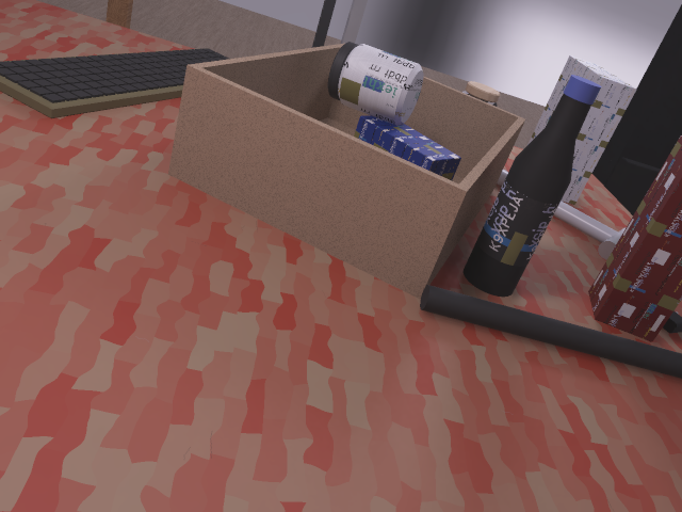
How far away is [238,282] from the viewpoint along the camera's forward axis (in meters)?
0.530

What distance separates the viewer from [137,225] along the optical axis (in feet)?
1.836

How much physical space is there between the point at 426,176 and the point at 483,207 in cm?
34.0

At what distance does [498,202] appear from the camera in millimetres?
620

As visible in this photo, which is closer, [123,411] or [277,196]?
[123,411]

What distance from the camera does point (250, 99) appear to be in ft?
1.934

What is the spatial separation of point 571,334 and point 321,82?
1.721 feet

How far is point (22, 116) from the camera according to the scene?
2.218 feet

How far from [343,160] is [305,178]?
0.152 ft

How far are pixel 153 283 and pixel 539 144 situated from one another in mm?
376

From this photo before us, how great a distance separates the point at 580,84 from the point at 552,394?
282mm

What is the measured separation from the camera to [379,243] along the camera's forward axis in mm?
590

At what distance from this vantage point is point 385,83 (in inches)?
29.28

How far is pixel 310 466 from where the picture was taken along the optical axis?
0.383 meters

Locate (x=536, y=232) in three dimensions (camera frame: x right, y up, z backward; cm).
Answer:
(19.9, 2.4, -60.9)

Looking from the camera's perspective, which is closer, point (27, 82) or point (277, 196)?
point (277, 196)

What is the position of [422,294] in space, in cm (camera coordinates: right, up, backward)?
(7.9, -3.7, -58.3)

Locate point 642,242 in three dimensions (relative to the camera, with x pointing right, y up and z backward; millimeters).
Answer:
(313, 14, -617)

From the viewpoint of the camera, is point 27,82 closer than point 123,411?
No

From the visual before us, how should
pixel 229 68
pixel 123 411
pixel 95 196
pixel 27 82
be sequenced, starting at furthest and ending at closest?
1. pixel 27 82
2. pixel 229 68
3. pixel 95 196
4. pixel 123 411

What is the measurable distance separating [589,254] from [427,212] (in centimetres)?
38.2

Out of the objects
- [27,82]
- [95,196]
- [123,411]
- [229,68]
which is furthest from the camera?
[27,82]

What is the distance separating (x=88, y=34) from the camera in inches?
38.92
